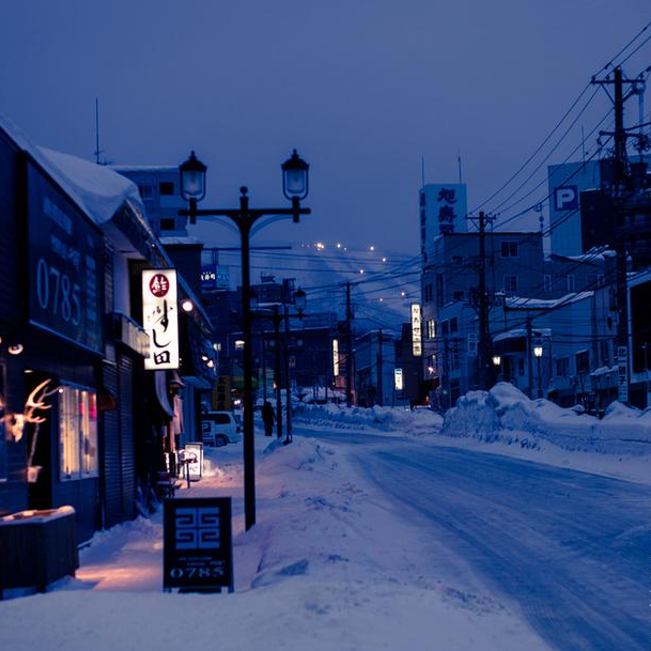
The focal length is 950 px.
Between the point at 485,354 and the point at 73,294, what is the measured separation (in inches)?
1487

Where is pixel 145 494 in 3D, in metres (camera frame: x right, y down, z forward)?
(-4.07, 3.83, 21.62)

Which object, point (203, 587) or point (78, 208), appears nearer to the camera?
point (203, 587)

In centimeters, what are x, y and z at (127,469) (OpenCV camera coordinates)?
(-407, 297, 1963)

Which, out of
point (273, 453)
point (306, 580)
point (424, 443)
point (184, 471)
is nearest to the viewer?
point (306, 580)

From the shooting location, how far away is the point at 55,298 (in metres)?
12.6

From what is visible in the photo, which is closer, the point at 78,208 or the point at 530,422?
the point at 78,208

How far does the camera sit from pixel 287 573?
9883mm

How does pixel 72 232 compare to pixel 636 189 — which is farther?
pixel 636 189

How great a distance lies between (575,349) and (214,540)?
213 feet

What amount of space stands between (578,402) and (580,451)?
3611 cm

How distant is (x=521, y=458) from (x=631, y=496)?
1448 centimetres

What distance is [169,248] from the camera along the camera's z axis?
47476 millimetres

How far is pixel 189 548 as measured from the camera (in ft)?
31.0

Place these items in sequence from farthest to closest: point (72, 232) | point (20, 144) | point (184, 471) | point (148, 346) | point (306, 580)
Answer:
point (184, 471), point (148, 346), point (72, 232), point (20, 144), point (306, 580)

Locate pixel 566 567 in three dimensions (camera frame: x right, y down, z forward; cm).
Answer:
(296, 297, 1176)

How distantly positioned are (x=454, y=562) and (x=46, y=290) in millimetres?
6278

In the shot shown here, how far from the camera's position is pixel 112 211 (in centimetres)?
1657

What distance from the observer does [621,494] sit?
19394mm

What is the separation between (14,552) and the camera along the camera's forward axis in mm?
9922

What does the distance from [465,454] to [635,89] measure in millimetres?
15257

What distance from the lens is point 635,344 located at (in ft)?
164

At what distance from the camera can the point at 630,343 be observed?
5008 centimetres
